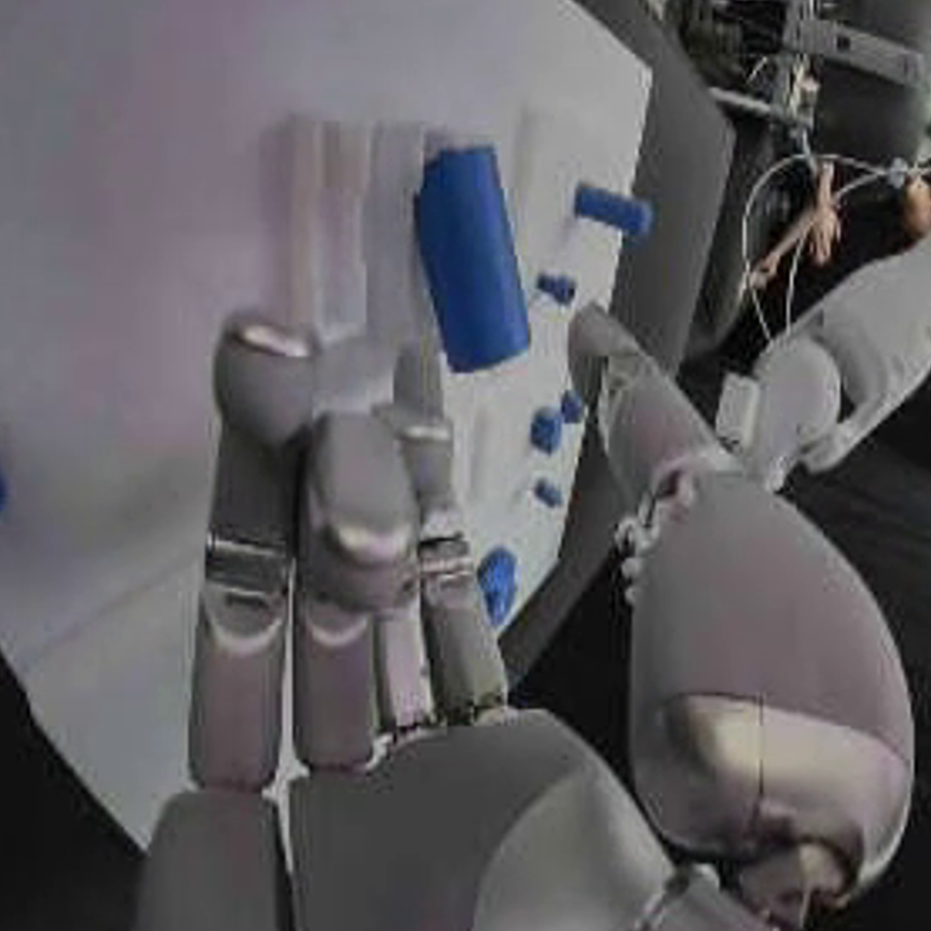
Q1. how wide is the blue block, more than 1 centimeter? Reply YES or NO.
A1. YES

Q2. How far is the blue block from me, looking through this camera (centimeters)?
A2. Roughly 13.9 centimeters

